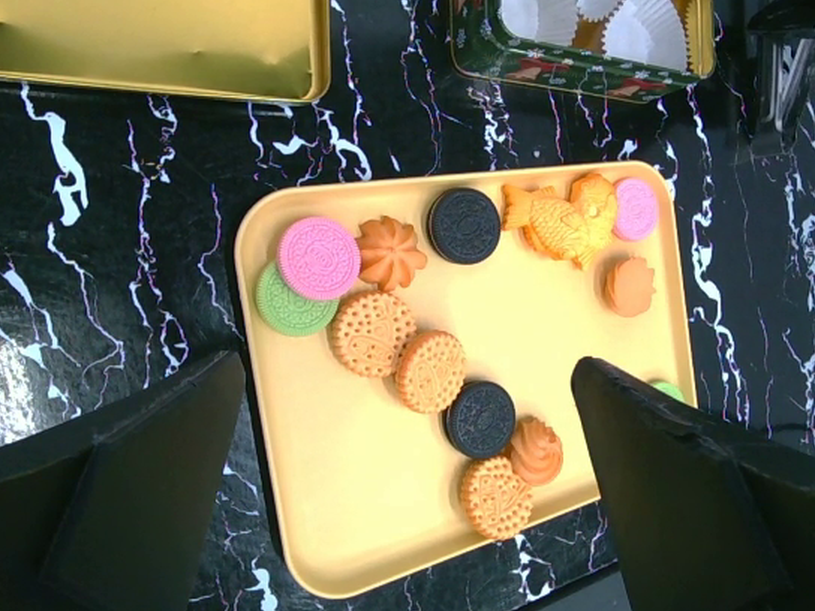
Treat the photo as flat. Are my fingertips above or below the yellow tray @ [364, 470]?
Above

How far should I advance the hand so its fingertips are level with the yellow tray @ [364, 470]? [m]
About 0.054 m

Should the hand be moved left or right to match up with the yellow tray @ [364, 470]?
Left

